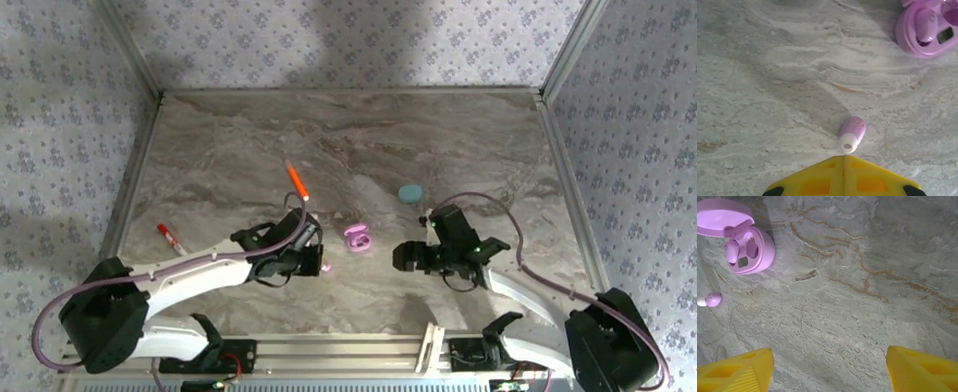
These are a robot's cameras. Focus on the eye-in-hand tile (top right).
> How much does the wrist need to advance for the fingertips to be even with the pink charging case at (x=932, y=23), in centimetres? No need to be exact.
6 centimetres.
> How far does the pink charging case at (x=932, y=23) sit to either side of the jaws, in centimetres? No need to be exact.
6 centimetres right, more or less.
